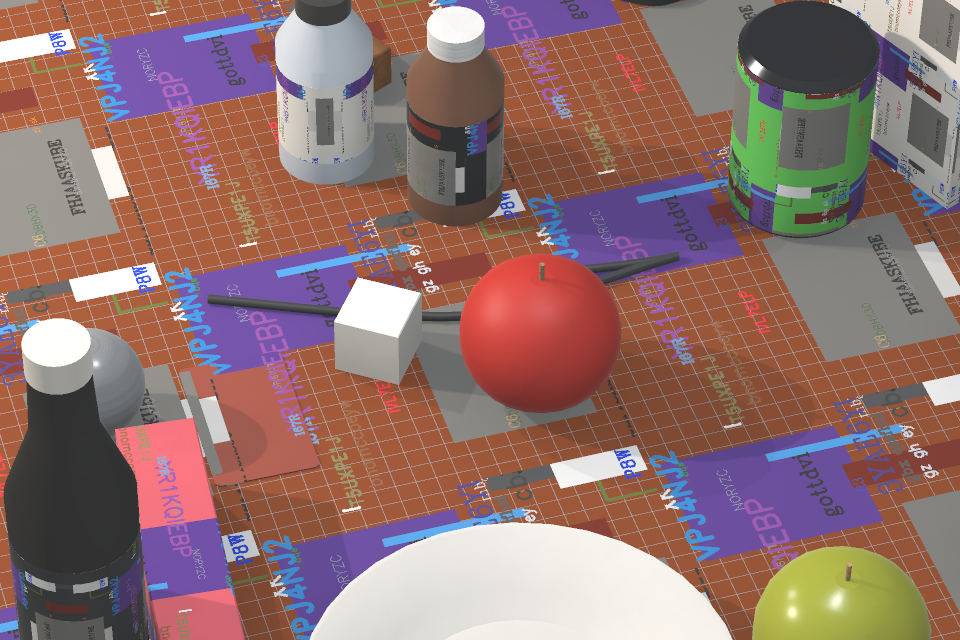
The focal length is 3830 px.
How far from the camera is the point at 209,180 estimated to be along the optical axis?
2.081 metres

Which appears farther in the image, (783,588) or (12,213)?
(12,213)

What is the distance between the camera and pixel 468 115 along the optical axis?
200.2 cm

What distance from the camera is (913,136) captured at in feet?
6.765

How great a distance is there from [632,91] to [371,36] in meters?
0.172

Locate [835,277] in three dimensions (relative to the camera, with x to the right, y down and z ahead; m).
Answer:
(0.188, -0.023, 2.030)

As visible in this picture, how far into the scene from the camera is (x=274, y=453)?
6.340 ft

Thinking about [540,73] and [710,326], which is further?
[540,73]

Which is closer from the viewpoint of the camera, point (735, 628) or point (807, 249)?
point (735, 628)

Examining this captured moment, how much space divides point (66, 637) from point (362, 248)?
0.368 m

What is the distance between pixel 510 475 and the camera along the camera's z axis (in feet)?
6.312

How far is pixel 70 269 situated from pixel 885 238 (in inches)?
17.11

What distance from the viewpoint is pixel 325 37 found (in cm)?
201.9

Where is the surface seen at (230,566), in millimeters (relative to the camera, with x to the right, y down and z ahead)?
(-122, 121, 1878)

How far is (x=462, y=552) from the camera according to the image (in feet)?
6.098

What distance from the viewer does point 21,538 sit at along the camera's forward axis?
171.6cm

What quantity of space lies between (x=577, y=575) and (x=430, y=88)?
29.3 centimetres

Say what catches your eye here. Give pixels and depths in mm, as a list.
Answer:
- cube [378,331]: 1947 mm
